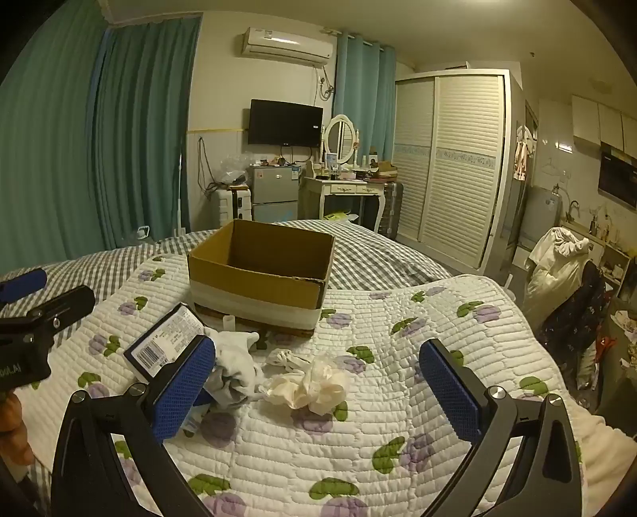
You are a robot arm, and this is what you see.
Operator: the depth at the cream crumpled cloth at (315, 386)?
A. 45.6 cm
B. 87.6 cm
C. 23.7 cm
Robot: C
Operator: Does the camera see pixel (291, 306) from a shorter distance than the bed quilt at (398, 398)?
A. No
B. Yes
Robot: A
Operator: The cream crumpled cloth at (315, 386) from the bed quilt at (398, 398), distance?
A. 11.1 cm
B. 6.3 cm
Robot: A
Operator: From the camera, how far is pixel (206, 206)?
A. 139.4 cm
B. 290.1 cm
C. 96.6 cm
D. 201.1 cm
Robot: D
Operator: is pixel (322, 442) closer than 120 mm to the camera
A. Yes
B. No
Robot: B
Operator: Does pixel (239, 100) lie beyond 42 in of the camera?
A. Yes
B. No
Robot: A
